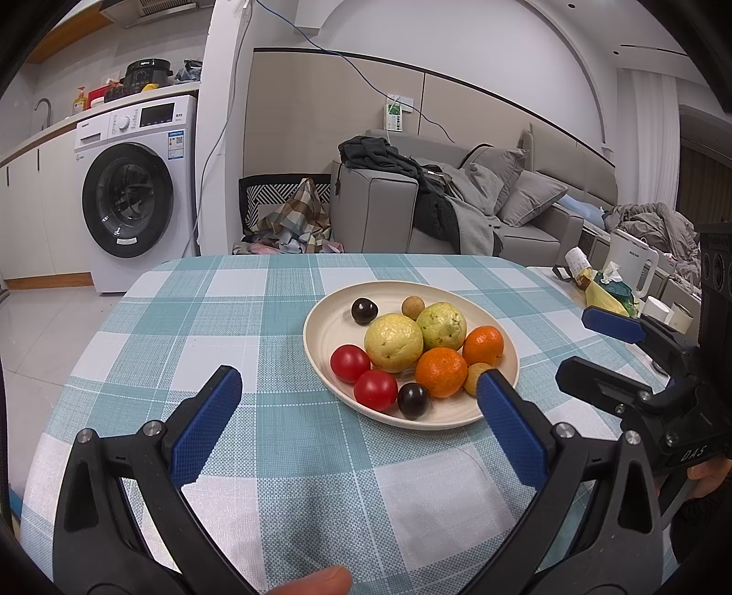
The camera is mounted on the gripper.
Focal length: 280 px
Can you see whether the round cream plate at pixel (320, 330) or the spot at pixel (317, 522) is farther from the camera?
the round cream plate at pixel (320, 330)

Please verify whether the lens is less than 98 millimetres from the spot at pixel (193, 346). Return a boolean.
false

am i right that the teal-and-white checked tablecloth at pixel (192, 320) is further from camera than the spot at pixel (340, 286)
Return a boolean.
false

What's the spatial distance between the round cream plate at pixel (320, 330) and the teal-and-white checked tablecloth at pixel (192, 320)? (in mm)
143 millimetres

Which of these is closer to the viewer: the spot at pixel (157, 433) or the spot at pixel (125, 199)?
the spot at pixel (157, 433)

